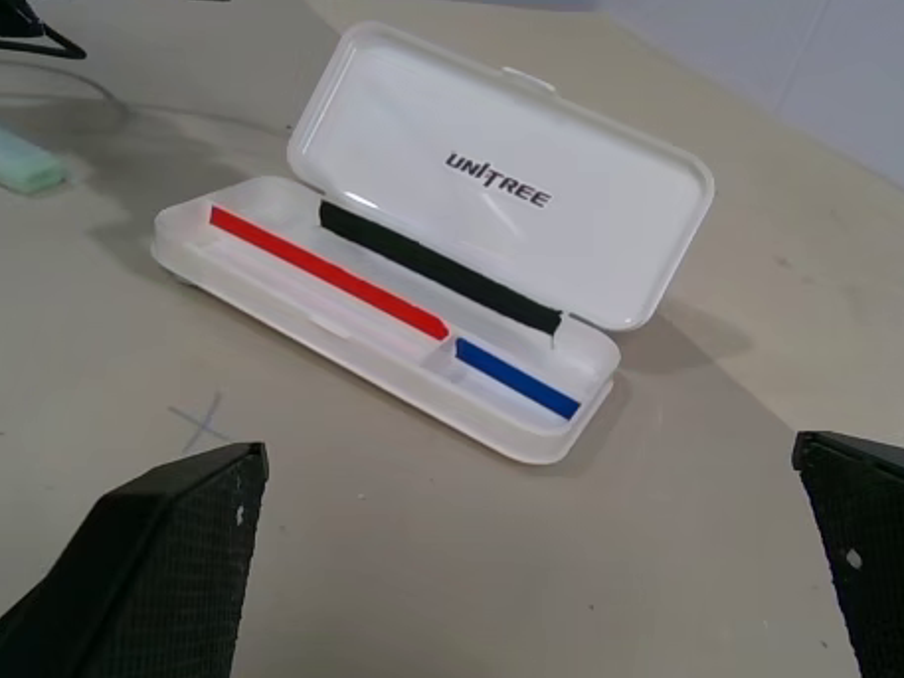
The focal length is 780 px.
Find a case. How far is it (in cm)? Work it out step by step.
Position in the image: (457, 153)
Edge pixels: (349, 368), (512, 70)
Size in pixels = sqrt((512 - 349)^2 + (368 - 70)^2) = 340 px
True size ≈ 13.8 cm
Depth = focal length * true size / size in pixels = 780 * 13.8 / 340 = 31.7 cm
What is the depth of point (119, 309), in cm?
30.3
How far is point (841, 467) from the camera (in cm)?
9.1
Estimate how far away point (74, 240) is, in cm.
32.9
